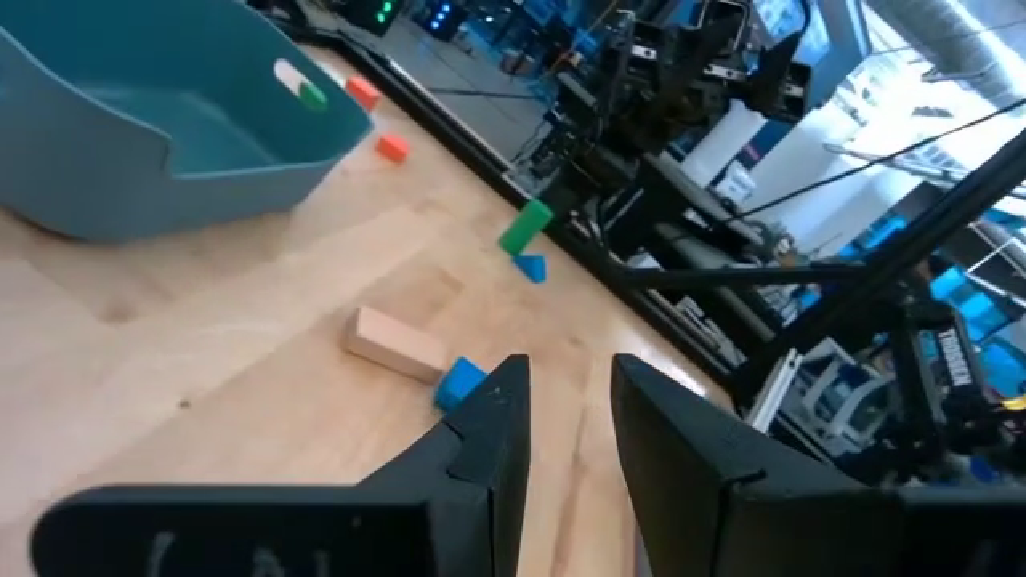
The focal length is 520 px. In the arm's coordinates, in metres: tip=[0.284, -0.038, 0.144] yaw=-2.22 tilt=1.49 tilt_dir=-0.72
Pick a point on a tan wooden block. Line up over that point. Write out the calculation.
Tan wooden block: pixel (387, 342)
Where the gripper would land: below the picture
Offset right in the picture: about -0.006 m
Offset up in the picture: about 0.172 m
Picture right, in the arm's axes = (cos(yaw), sin(yaw)) = (cos(-2.22), sin(-2.22)) = (-0.605, -0.797)
Picture up, in the arm's axes = (-sin(yaw), cos(yaw)) = (0.797, -0.605)
Move = offset right * picture right + offset up * picture up = -0.006 * (-0.605, -0.797) + 0.172 * (0.797, -0.605) = (0.141, -0.099) m
Target = tip + move = (0.284, -0.038) + (0.141, -0.099) = (0.425, -0.137) m
Distance to move = sqrt(0.141^2 + (-0.099)^2) = 0.172 m
Lined up before moving (within 0.02 m)? 0.172 >= 0.02, so no
